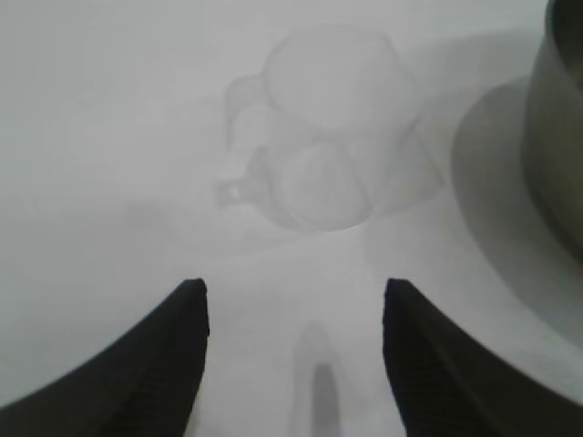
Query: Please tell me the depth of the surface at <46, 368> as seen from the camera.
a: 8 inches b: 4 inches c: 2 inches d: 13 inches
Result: a
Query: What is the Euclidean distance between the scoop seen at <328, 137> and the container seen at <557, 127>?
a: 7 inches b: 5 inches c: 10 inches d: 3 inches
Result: b
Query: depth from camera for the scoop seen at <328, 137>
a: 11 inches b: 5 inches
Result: a
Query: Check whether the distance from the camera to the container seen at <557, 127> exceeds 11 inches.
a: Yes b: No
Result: b
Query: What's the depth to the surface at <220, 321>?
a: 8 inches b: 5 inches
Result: a
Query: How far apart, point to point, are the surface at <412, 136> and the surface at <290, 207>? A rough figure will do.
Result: 4 inches
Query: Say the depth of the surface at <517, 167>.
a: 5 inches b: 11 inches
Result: b
